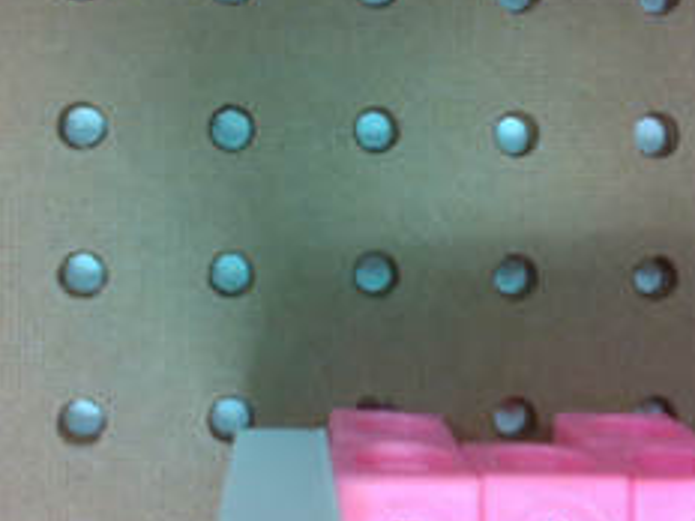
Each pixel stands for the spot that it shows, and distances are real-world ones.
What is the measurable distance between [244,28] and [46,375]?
0.069m

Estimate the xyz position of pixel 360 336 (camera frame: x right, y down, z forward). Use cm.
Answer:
(0.2, 1.3, 16.3)

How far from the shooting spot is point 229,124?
160 mm

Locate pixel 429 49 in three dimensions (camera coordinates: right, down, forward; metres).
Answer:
(0.015, -0.037, 0.161)

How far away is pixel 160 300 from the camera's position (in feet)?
0.519

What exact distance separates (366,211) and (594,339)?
47mm

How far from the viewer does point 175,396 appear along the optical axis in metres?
0.160

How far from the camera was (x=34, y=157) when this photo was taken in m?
0.154

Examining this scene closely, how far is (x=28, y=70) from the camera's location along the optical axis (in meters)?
0.153

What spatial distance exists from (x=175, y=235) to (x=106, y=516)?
0.163ft

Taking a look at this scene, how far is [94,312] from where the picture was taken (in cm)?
15.7

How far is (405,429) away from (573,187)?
5.4 cm

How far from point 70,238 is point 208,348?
1.19 inches

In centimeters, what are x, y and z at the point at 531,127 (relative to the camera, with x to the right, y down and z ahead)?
(3.3, -2.4, 16.6)

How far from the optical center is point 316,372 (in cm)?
16.2

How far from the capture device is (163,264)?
0.158 metres

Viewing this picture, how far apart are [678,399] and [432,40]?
0.078 metres

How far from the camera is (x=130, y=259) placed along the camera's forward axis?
0.515 ft
